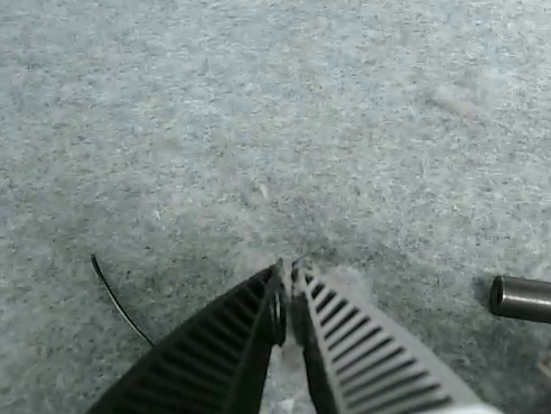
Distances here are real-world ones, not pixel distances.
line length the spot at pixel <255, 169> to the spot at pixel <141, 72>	10.5 cm.
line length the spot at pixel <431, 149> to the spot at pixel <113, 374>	18.8 cm.
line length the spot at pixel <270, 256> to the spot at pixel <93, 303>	7.8 cm.
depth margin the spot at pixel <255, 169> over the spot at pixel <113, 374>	5.9 cm.
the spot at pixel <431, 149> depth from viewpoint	26.9 cm.
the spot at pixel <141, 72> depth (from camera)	31.0 cm.
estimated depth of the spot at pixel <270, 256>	23.1 cm.
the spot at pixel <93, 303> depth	22.2 cm.
